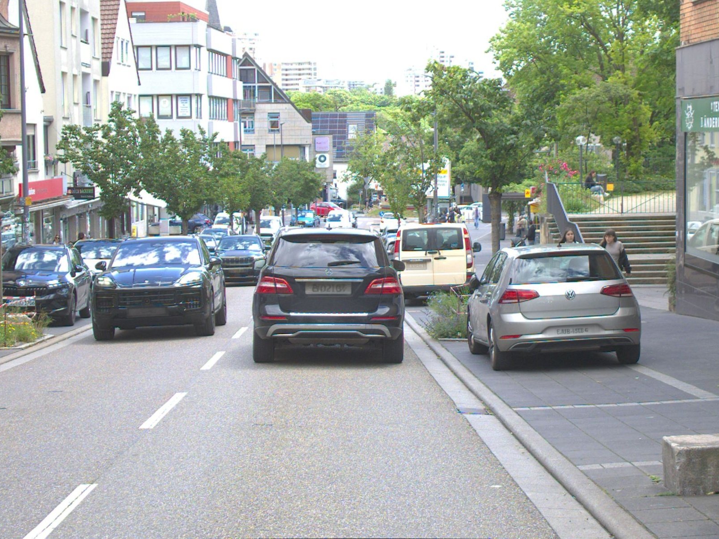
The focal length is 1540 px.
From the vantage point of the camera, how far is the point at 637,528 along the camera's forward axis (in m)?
8.49

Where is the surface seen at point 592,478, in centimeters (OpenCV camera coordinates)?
(156, 139, 1030)

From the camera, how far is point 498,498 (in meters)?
9.51

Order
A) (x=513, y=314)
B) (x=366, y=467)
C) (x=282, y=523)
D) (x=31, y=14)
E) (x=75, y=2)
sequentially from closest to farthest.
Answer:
1. (x=282, y=523)
2. (x=366, y=467)
3. (x=513, y=314)
4. (x=31, y=14)
5. (x=75, y=2)

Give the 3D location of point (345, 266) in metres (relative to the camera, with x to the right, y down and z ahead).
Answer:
(-0.17, -0.03, 18.54)

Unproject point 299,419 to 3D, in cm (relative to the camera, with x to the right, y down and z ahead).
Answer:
(-54, 135, 1393)

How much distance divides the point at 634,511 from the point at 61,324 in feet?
60.4

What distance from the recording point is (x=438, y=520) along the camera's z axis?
8.79 m

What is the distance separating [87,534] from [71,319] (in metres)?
21.2

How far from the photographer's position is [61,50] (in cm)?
5919

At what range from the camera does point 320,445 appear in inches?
478

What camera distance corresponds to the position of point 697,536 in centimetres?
819

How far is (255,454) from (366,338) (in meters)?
7.05

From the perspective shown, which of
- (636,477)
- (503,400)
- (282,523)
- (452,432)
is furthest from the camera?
(503,400)

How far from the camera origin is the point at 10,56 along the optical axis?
4316 cm

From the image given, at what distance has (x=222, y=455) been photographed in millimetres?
11444

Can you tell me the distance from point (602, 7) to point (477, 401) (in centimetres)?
4914

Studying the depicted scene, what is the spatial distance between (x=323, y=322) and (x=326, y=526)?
9.85 meters

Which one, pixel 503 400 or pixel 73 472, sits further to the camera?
pixel 503 400

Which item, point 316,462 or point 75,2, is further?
point 75,2

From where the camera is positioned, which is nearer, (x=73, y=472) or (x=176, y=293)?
(x=73, y=472)

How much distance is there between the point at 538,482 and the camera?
10.4 meters

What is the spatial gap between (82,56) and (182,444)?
51.7 m
